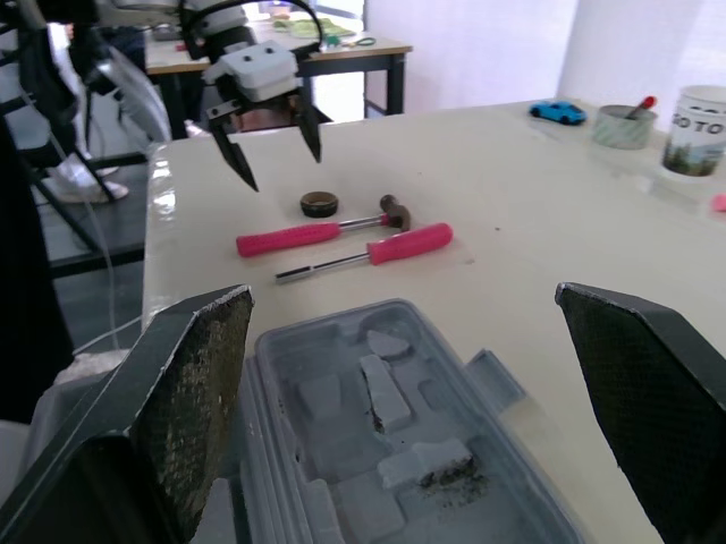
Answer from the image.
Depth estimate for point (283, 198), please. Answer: 517 millimetres
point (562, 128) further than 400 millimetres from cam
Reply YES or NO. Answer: YES
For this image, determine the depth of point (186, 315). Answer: 71 millimetres
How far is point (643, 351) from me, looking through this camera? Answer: 71 millimetres
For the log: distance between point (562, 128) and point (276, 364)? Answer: 662 millimetres
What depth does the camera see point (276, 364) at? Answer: 299 millimetres
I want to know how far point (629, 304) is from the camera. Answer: 78 millimetres
